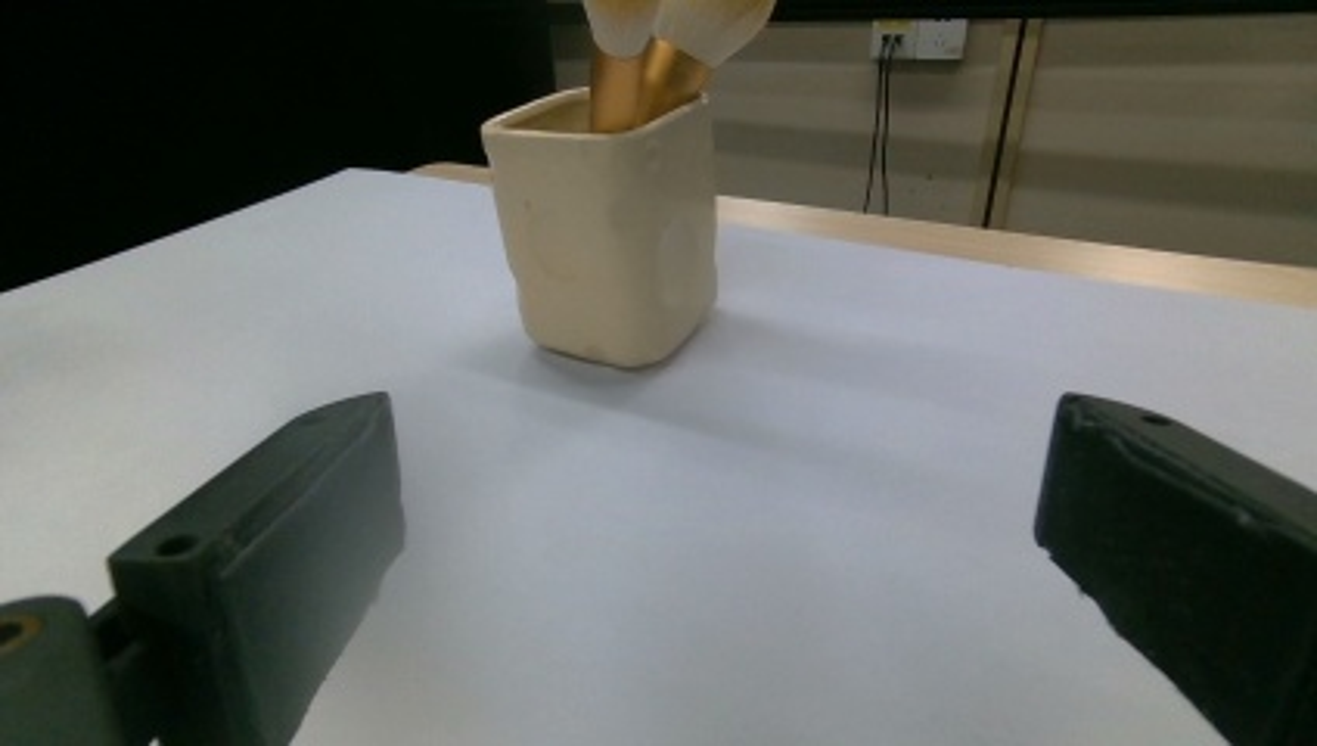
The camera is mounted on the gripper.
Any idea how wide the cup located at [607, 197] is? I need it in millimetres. Around 96 mm.
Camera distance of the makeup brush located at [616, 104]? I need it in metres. Around 0.246 m.
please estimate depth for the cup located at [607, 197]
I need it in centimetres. Around 26.0 cm.
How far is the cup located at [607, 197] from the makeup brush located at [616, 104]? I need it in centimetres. Around 3.4 cm.
